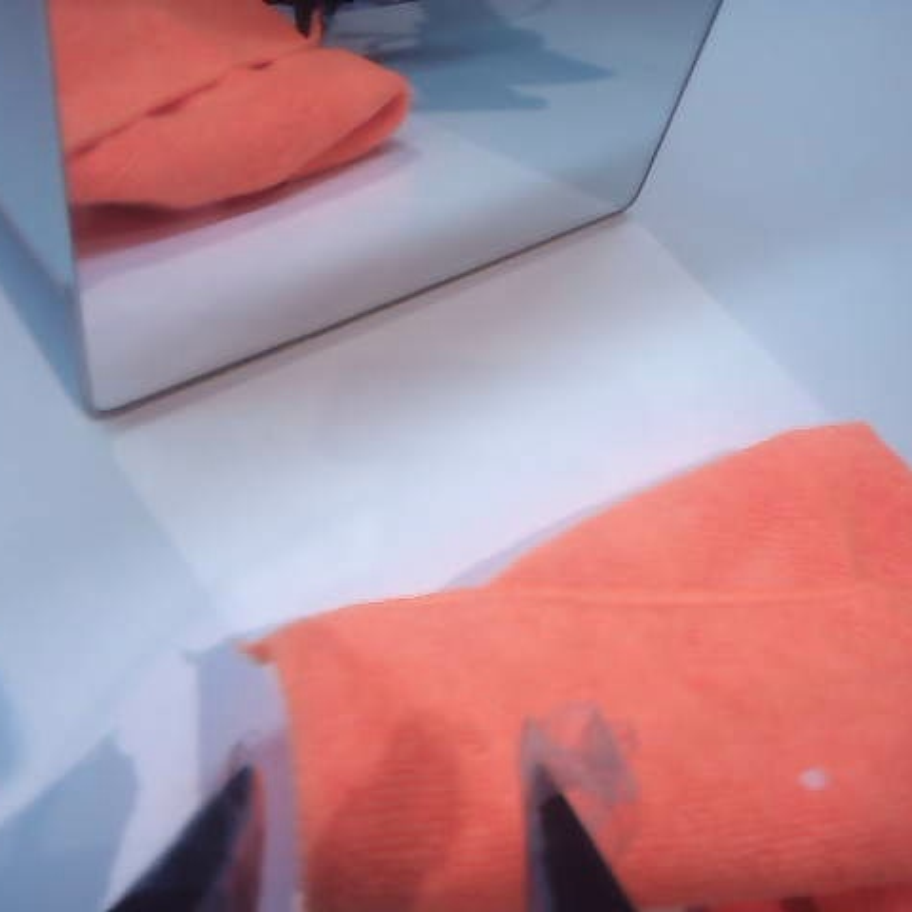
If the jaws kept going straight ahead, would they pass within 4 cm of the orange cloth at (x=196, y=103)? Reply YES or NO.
NO.
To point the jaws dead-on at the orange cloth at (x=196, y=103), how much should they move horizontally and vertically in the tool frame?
3.7 cm left, then 6.1 cm up.
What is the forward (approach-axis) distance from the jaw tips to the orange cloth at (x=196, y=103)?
8.7 cm.
